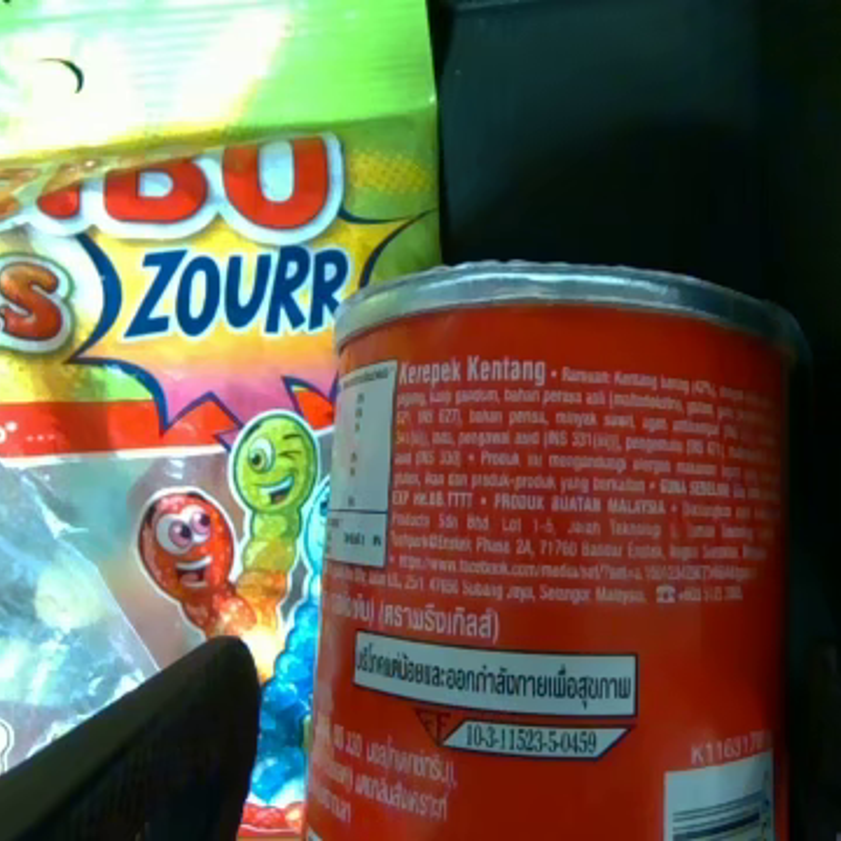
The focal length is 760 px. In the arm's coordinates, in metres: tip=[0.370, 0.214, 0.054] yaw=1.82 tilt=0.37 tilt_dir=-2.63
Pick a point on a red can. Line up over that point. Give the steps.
Red can: at (552, 657)
Spot straight below the gripper: (510, 695)
Error right in the picture ≈ 0.006 m
Error up in the picture ≈ 0.013 m
Picture right, in the arm's axes = (cos(yaw), sin(yaw)) = (cos(1.82), sin(1.82)) = (-0.247, 0.969)
Picture up, in the arm's axes = (-sin(yaw), cos(yaw)) = (-0.969, -0.247)
Move = error right × picture right + error up × picture up = 0.006 × (-0.247, 0.969) + 0.013 × (-0.969, -0.247) = (-0.014, 0.003) m
New position = tip + move = (0.370, 0.214) + (-0.014, 0.003) = (0.356, 0.217) m
Length of the move = √((-0.014)² + 0.003²) = 0.014 m
Lined up already (within 0.02 m)? 0.014 < 0.02, so yes
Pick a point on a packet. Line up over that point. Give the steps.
Packet: at (101, 190)
Spot straight below the gripper: (510, 695)
Error right in the picture ≈ -0.071 m
Error up in the picture ≈ 0.070 m
Picture right, in the arm's axes = (cos(yaw), sin(yaw)) = (cos(1.82), sin(1.82)) = (-0.247, 0.969)
Picture up, in the arm's axes = (-sin(yaw), cos(yaw)) = (-0.969, -0.247)
Move = error right × picture right + error up × picture up = -0.071 × (-0.247, 0.969) + 0.070 × (-0.969, -0.247) = (-0.050, -0.086) m
New position = tip + move = (0.370, 0.214) + (-0.050, -0.086) = (0.320, 0.128) m
Length of the move = √((-0.050)² + (-0.086)²) = 0.099 m
Lined up already (within 0.02 m)? 0.099 ≥ 0.02, so no
